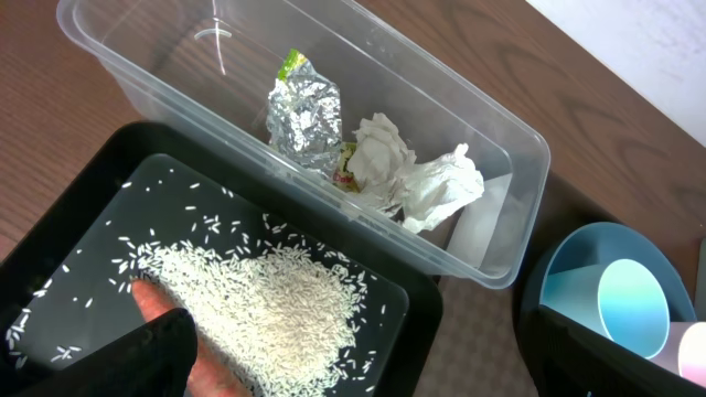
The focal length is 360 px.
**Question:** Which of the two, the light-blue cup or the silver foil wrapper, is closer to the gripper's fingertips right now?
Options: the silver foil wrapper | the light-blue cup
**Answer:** the silver foil wrapper

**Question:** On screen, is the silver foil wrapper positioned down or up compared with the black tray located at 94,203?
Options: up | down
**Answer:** up

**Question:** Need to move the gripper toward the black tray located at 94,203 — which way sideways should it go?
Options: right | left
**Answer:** left

